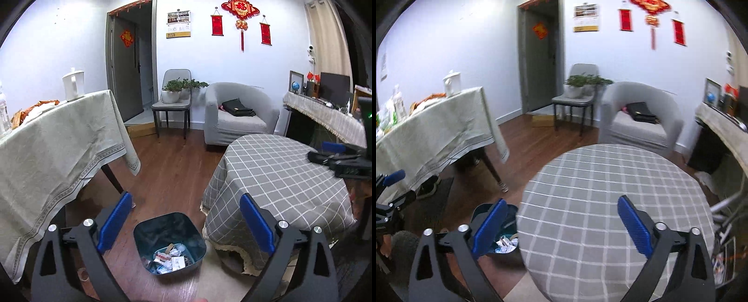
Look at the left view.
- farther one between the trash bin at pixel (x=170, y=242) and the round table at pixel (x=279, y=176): trash bin
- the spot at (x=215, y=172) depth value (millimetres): 502
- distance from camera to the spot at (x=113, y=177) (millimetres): 693
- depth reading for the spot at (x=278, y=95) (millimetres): 1462
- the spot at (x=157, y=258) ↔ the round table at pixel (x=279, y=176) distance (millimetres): 626
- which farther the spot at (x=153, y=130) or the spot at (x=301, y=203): spot at (x=153, y=130)
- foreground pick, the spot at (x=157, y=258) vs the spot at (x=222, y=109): spot at (x=157, y=258)
